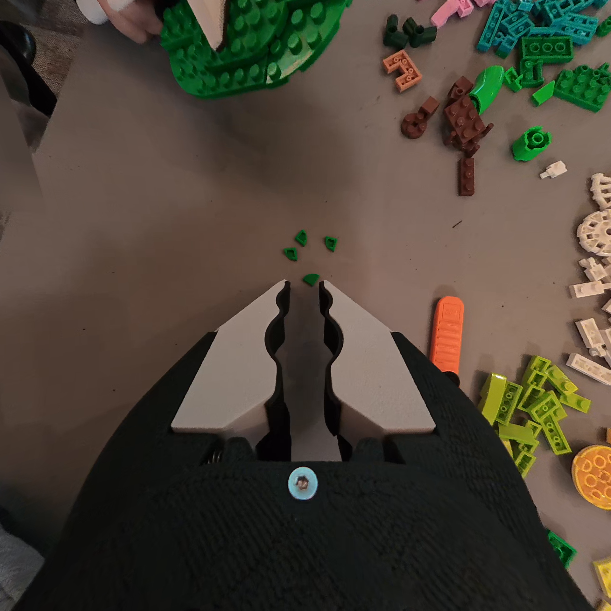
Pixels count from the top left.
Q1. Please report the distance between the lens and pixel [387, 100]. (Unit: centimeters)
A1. 17.4

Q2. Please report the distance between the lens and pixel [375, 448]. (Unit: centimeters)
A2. 5.9

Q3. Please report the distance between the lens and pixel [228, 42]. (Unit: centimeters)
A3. 10.5

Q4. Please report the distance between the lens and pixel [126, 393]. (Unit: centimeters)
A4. 15.9

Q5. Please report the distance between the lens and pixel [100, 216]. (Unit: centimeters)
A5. 17.1

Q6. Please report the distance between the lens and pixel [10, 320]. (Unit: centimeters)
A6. 16.6

